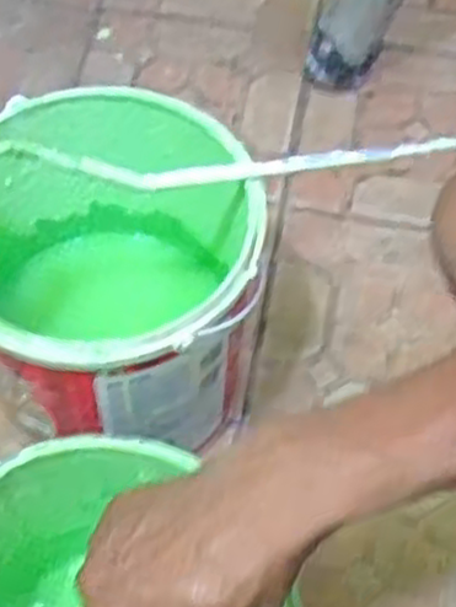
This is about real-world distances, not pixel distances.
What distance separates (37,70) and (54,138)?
1.067ft

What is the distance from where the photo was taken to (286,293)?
2.255 ft

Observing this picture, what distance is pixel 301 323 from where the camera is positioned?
0.677 meters

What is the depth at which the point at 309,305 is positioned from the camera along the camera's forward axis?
2.259ft

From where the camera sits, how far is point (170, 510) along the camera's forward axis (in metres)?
0.328

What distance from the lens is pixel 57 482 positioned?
1.442 ft

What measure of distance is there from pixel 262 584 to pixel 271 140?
20.70 inches

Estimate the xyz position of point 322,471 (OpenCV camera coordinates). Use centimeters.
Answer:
(3.3, 5.9, 30.9)

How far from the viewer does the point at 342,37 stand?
0.777 metres

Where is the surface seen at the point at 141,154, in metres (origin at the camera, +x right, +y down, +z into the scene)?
(-0.053, -0.090, 0.559)

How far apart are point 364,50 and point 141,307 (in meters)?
0.301

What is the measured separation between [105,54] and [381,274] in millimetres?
332

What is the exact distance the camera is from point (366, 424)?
0.316 metres

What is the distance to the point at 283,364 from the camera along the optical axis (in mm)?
654

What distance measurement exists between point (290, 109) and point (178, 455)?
45.4cm

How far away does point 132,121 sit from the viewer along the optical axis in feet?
1.796

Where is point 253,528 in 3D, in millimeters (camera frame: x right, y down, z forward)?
(9, 80, 309)
